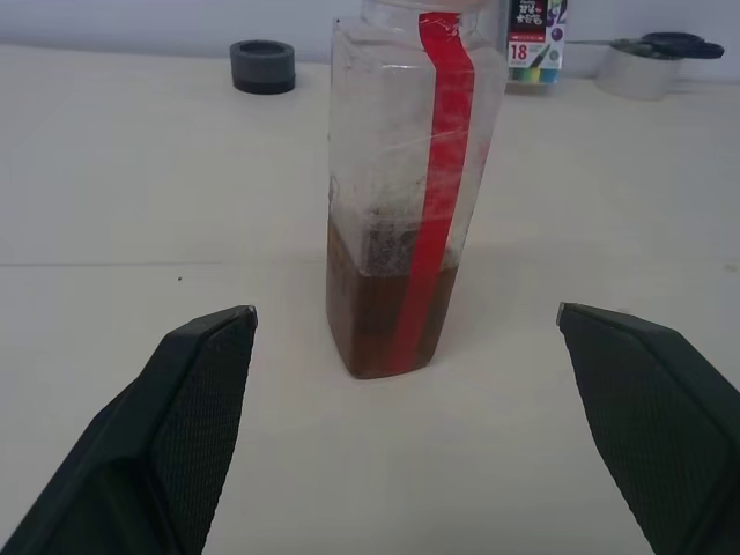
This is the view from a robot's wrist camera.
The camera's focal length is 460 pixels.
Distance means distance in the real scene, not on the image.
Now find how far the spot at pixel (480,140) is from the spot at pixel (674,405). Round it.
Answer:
10 cm
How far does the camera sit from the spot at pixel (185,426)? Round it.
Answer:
7 cm
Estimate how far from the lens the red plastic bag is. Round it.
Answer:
No red plastic bag visible
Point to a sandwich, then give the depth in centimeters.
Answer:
Sandwich not found
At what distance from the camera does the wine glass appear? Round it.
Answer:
Wine glass not found
